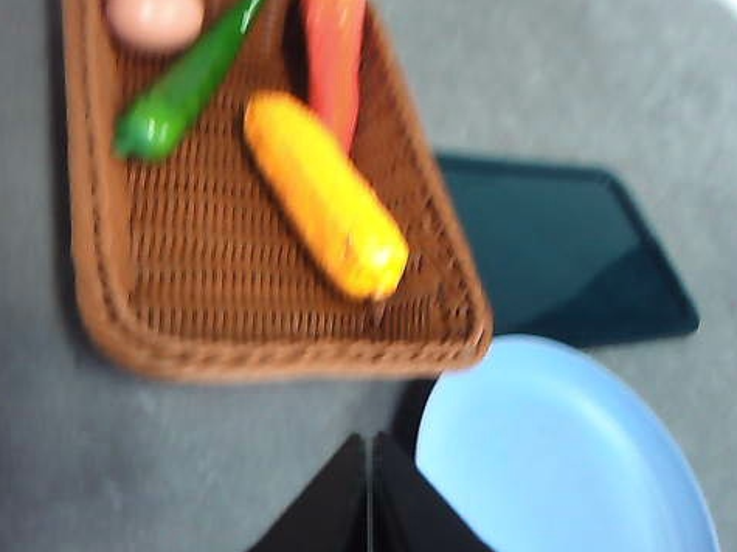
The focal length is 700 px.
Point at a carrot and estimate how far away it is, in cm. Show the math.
Pixel: (332, 34)
Edge pixels: (307, 60), (360, 60)
Apparent size = 360 - 307 = 53 px
Real size ≈ 3.3 cm
Distance = focal length × real size / apparent size = 700 × 3.3 / 53 = 43.6 cm
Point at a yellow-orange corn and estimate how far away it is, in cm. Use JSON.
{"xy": [323, 196], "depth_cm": 37.1}
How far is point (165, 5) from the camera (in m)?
0.40
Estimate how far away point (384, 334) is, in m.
0.38
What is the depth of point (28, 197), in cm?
35.0
